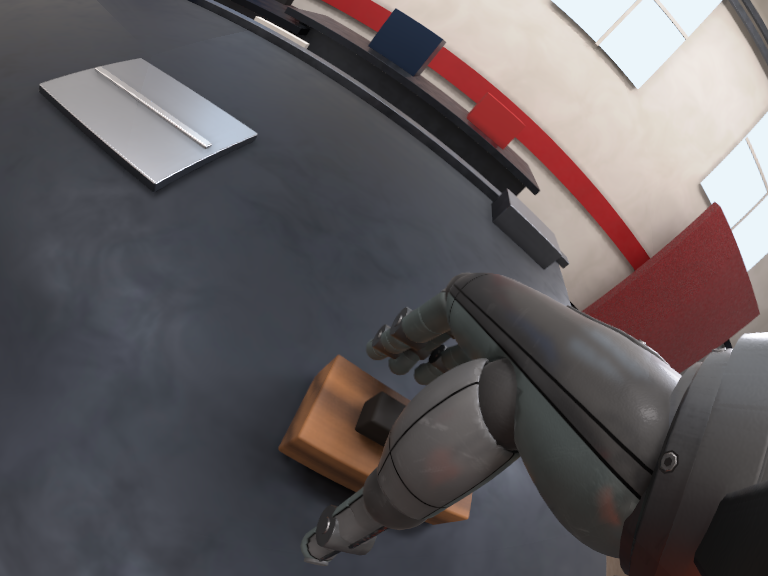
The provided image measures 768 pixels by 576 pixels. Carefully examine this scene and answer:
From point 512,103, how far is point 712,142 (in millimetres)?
1911

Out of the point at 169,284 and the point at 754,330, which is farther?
the point at 754,330

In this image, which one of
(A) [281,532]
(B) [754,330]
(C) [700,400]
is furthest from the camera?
(B) [754,330]

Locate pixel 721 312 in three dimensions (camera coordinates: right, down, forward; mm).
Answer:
(3315, 241, 2205)

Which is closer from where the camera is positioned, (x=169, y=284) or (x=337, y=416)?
(x=337, y=416)

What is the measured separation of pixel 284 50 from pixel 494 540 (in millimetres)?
1033

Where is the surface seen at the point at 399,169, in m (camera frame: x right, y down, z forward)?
(0.028, -0.216, 0.601)

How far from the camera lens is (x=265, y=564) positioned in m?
0.15

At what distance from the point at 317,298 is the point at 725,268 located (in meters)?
3.54

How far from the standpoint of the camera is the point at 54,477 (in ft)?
0.34

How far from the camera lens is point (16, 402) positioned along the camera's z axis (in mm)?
109

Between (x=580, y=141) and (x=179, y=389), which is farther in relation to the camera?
(x=580, y=141)

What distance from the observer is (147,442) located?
156 millimetres

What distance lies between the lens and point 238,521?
0.523ft

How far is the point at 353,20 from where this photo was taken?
213.1 cm

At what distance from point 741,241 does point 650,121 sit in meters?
1.69

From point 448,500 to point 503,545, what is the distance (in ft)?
0.84

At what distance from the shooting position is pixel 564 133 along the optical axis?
2.27 meters

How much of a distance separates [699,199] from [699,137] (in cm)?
58.5

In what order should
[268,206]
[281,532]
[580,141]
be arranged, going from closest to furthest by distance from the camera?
1. [281,532]
2. [268,206]
3. [580,141]

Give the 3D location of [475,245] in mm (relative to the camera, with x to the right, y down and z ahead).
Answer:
(162, -75, 590)

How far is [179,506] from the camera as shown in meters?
0.14

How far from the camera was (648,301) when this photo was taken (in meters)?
2.42
